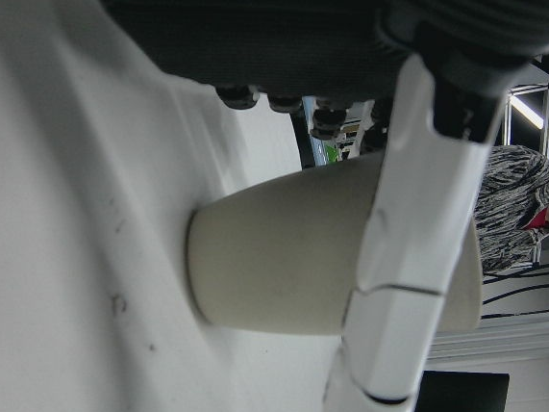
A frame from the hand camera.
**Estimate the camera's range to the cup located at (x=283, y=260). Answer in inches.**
6.1 inches.

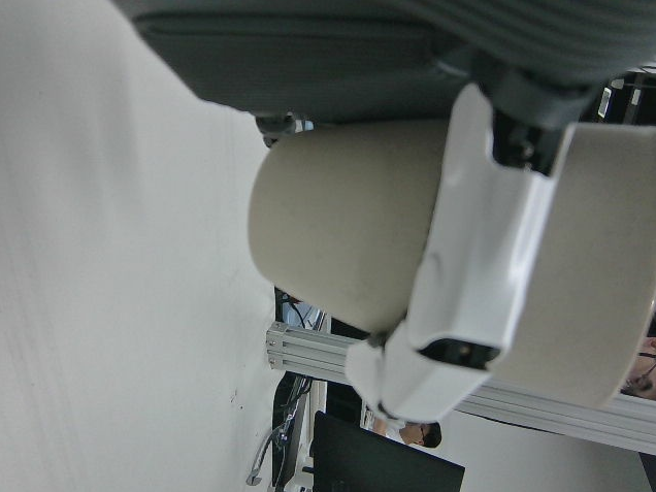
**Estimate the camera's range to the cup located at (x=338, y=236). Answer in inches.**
4.4 inches.

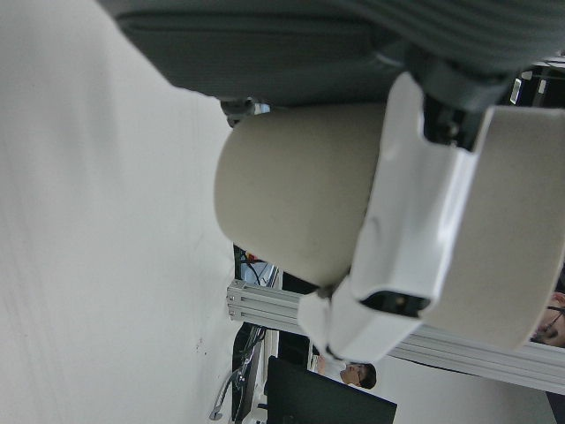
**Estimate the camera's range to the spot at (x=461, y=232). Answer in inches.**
3.6 inches.

